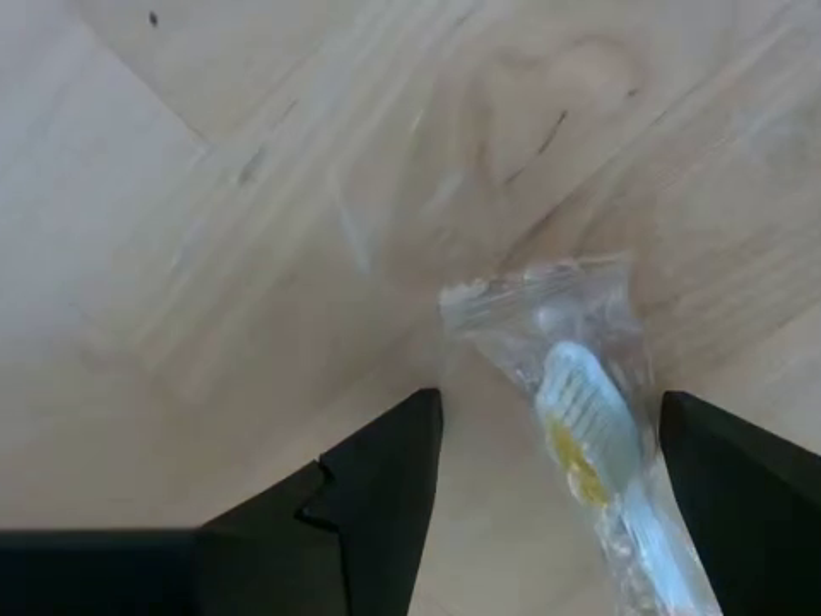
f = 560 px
Q: how much distance between gripper fingers and the wrapped toothbrush at (580, 428)
Roughly is fine.
A: 1 centimetre
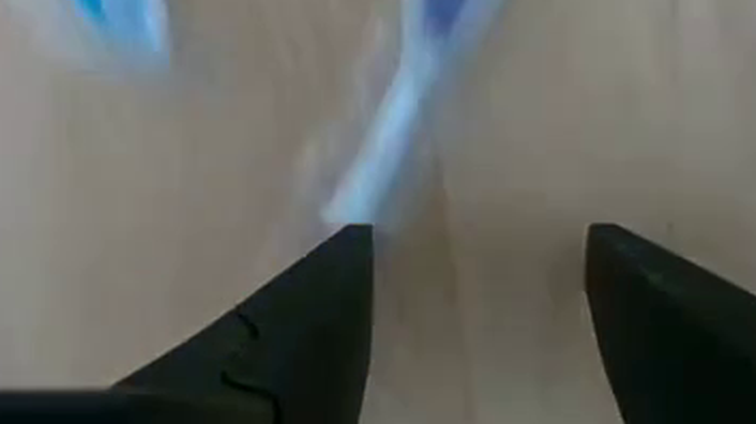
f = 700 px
Q: how much distance between gripper fingers and the purple toothbrush at (414, 65)
Roughly is fine.
A: 3 centimetres
